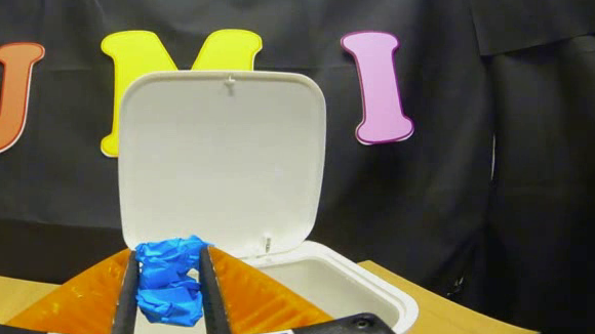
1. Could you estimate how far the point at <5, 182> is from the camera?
45.9 centimeters
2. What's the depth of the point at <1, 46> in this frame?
42.5 centimeters
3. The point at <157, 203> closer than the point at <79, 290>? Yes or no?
no
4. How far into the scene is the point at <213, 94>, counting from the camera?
25.4 centimeters
